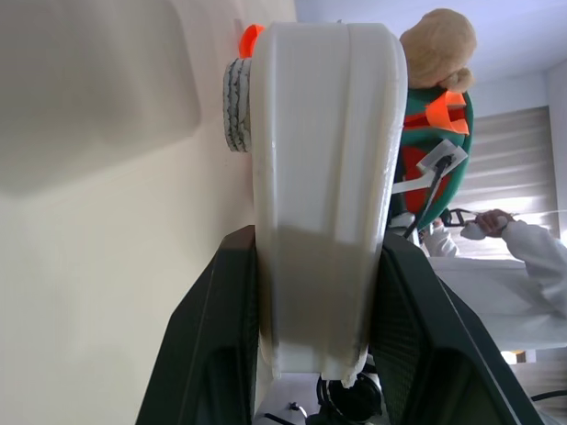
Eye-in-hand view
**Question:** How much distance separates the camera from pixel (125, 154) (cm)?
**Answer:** 20.5 centimetres

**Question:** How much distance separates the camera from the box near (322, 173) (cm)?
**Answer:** 7.2 centimetres

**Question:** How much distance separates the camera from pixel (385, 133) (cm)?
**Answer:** 7.1 centimetres

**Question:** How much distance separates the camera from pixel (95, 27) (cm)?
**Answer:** 19.2 centimetres

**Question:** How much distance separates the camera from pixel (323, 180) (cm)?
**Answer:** 7.2 centimetres

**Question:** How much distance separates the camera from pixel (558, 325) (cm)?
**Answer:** 89.7 centimetres

